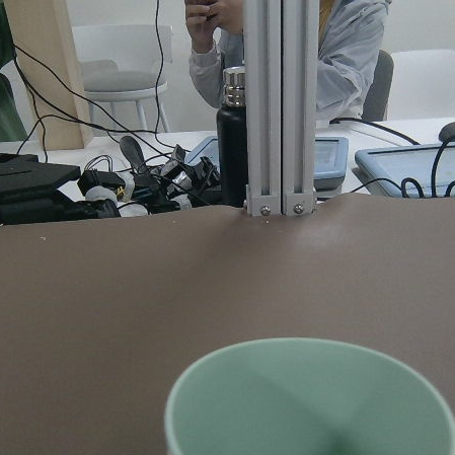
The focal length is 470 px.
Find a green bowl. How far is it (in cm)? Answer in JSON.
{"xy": [284, 410], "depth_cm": 17.1}
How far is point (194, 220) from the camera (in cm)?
47.2
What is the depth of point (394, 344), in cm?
30.5
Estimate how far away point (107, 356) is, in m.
0.30
